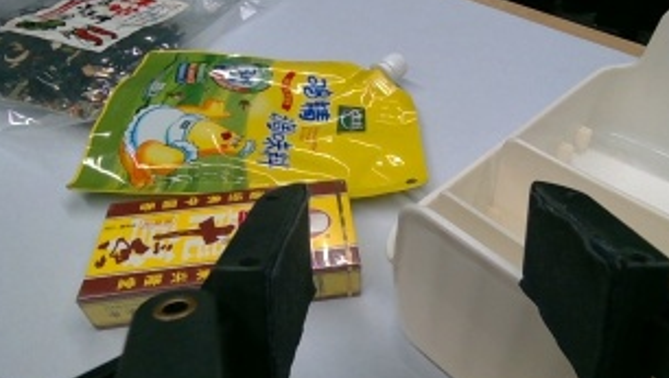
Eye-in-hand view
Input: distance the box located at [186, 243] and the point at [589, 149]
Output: 24.7 centimeters
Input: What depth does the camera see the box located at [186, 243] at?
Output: 22.6 centimeters
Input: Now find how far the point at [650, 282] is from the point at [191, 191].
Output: 24.4 centimeters
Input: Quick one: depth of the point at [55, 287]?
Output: 24.1 centimeters
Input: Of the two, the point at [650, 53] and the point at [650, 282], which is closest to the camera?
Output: The point at [650, 282]
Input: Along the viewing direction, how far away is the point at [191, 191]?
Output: 27.4 centimeters
